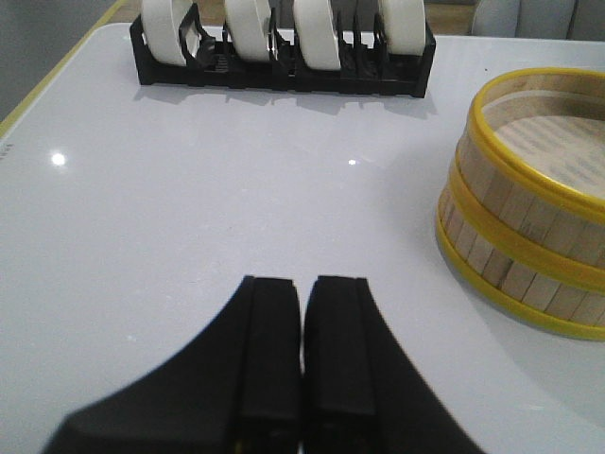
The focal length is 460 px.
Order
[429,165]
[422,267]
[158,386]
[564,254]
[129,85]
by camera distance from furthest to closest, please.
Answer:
1. [129,85]
2. [429,165]
3. [422,267]
4. [564,254]
5. [158,386]

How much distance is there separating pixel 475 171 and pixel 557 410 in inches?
7.14

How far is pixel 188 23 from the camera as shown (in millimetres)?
658

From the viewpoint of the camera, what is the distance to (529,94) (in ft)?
1.460

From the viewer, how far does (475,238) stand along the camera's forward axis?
0.385 metres

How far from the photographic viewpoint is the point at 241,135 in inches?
22.39

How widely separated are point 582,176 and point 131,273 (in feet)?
1.265

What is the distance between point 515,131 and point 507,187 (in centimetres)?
11.1

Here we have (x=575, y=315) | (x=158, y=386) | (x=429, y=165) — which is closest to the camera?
(x=158, y=386)

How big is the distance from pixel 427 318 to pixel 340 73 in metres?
0.387

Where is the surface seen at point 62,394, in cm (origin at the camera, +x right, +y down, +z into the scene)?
(-16.6, 13.0, 32.2)

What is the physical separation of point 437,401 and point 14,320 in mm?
384

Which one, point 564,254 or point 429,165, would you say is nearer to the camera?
point 564,254

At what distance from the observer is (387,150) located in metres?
0.558

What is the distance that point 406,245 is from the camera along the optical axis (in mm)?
442

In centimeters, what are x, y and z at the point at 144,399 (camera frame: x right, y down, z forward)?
(-2.3, 2.8, 6.8)

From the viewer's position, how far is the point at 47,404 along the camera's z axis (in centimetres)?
31.7

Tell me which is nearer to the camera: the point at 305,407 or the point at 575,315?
the point at 305,407

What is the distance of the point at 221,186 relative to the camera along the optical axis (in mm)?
494

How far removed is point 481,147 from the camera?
0.359 m

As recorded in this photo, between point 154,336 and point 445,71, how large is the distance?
584mm

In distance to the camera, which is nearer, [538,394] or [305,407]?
[305,407]

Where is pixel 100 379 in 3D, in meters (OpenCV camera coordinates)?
(-0.144, 0.123, 0.331)
